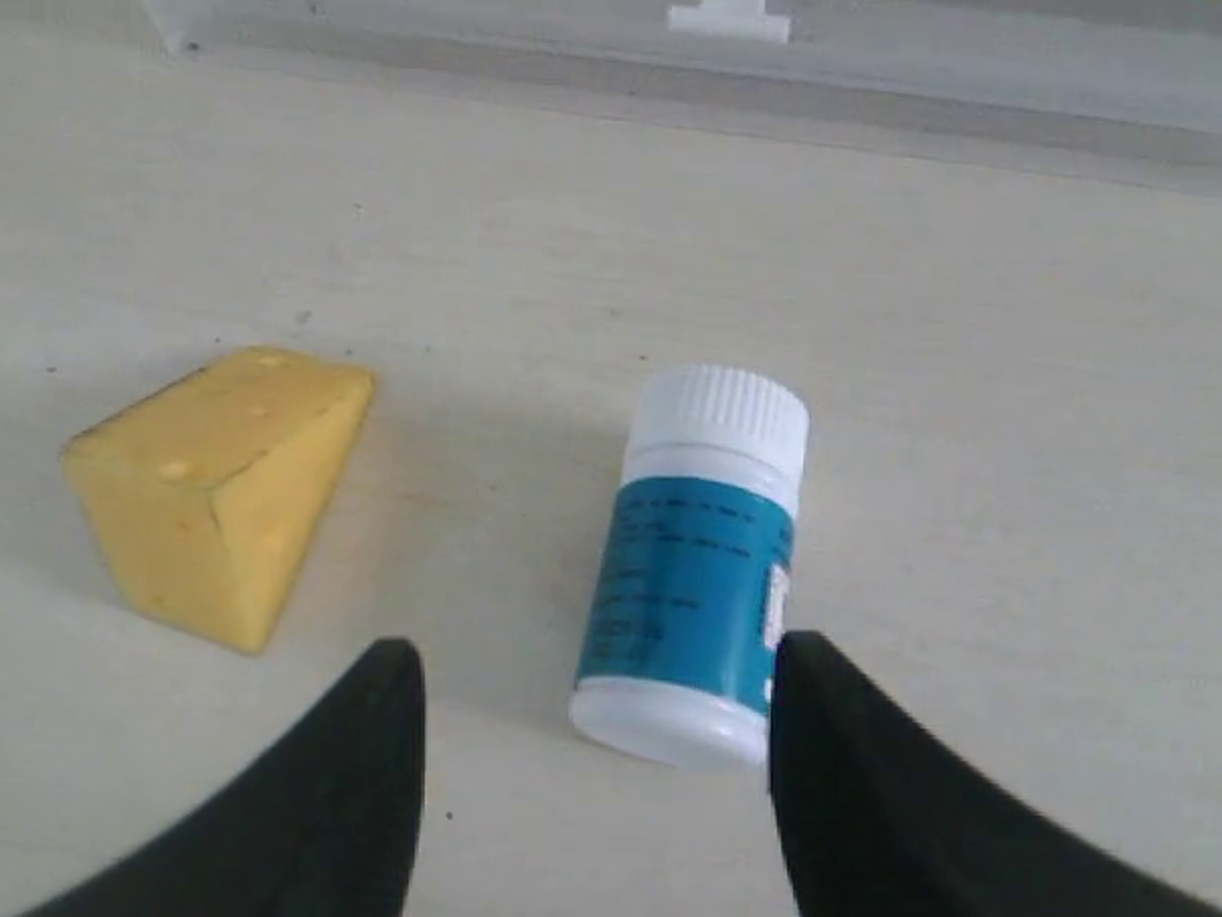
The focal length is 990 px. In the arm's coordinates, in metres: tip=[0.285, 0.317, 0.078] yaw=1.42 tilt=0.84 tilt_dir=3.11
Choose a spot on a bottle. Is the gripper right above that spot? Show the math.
Bottle: pixel (684, 616)
Spot straight below the gripper: (648, 801)
Error right in the picture ≈ 0.009 m
Error up in the picture ≈ 0.025 m
Picture right, in the arm's axes = (cos(yaw), sin(yaw)) = (cos(1.42), sin(1.42)) = (0.150, 0.989)
Picture up, in the arm's axes = (-sin(yaw), cos(yaw)) = (-0.989, 0.150)
Move = error right × picture right + error up × picture up = 0.009 × (0.150, 0.989) + 0.025 × (-0.989, 0.150) = (-0.023, 0.013) m
New position = tip + move = (0.285, 0.317) + (-0.023, 0.013) = (0.262, 0.330) m
Distance to move = √((-0.023)² + 0.013²) = 0.026 m
Lined up (within 0.02 m)? 0.026 ≥ 0.02, so no
